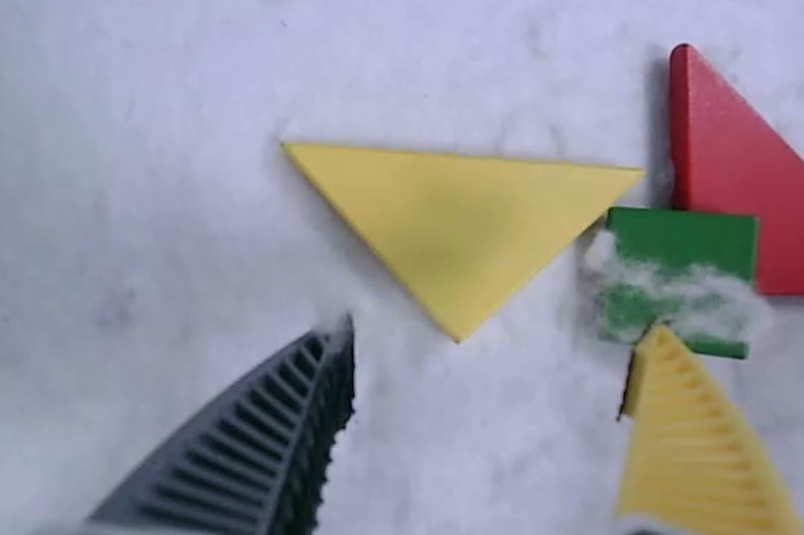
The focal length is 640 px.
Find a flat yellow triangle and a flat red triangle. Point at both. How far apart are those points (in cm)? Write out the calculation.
Flat yellow triangle: pixel (462, 223), depth ≈ 14.8 cm
Flat red triangle: pixel (742, 194), depth ≈ 15.6 cm
Difference across the image ≈ 6.9 cm
Depth difference = 15.6 - 14.8 = 0.8 cm
Straight-line distance = √(difference across the image² + depth difference²) = √(6.9² + 0.8²) = 6.9 cm
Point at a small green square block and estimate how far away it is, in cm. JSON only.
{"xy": [679, 272], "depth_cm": 14.8}
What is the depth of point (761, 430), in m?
0.165
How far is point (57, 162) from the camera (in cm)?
14.9
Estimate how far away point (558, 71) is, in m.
0.159
